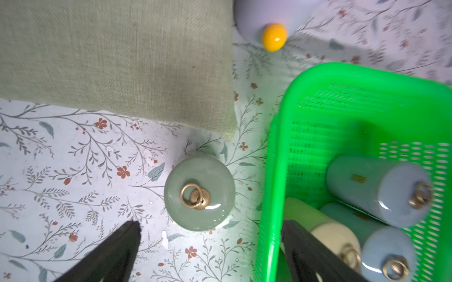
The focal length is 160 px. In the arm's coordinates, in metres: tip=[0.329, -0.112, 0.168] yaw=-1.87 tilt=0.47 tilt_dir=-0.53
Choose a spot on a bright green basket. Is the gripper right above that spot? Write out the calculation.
Bright green basket: at (352, 109)
Spot straight below the gripper: (208, 190)
Gap right in the image ≈ 0.227 m
Gap up in the image ≈ 0.093 m
Image right, in the arm's axes = (cos(yaw), sin(yaw)) = (cos(-1.87), sin(-1.87)) = (-0.295, -0.956)
Image up, in the arm's axes = (-sin(yaw), cos(yaw)) = (0.956, -0.295)
Move = gap right · image right + gap up · image up = 0.227 · (-0.295, -0.956) + 0.093 · (0.956, -0.295) = (0.022, -0.244) m
New position = tip + move = (0.329, -0.112) + (0.022, -0.244) = (0.351, -0.356) m
Length of the move = √(0.022² + (-0.244)²) = 0.245 m
Lined up (within 0.02 m)? 0.245 ≥ 0.02, so no
